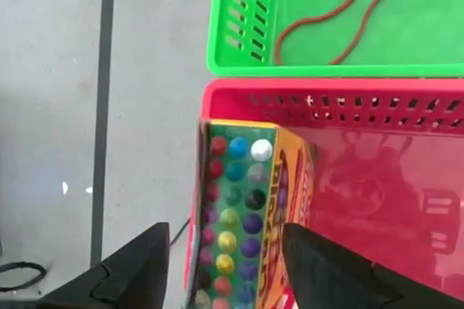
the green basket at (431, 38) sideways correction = 0.107m to the right.
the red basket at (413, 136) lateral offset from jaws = 0.102m to the right.
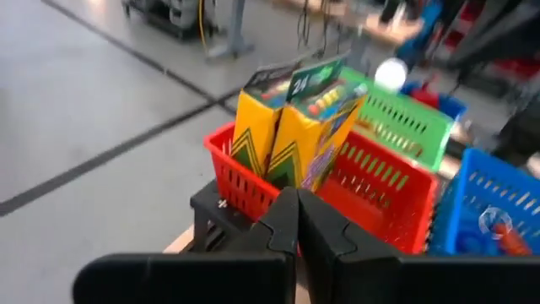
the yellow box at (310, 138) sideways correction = 0.012m to the right.
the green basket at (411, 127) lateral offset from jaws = 0.150m to the right.
